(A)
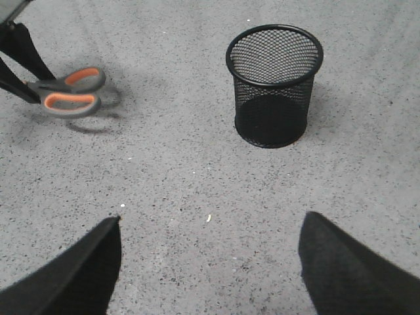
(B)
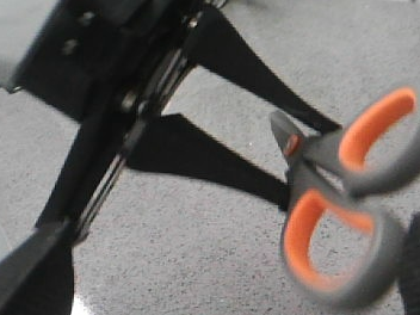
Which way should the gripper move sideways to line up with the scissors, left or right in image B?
Right.
